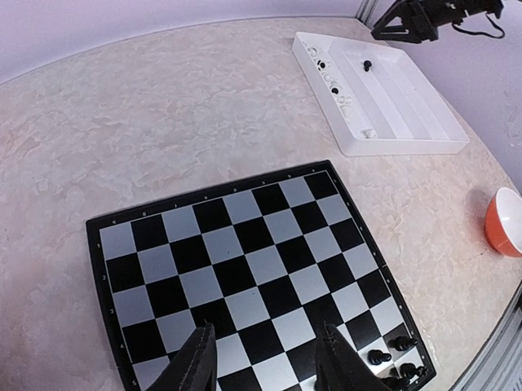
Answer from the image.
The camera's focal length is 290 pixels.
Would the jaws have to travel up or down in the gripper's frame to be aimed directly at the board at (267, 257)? Down.
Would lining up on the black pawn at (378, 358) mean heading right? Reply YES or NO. YES.
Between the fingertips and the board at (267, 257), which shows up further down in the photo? The fingertips.
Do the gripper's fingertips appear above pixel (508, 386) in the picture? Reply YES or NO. YES.
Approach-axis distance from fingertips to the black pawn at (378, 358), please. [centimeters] Roughly 7.2 centimeters.
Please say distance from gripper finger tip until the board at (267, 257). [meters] Roughly 0.172 meters.
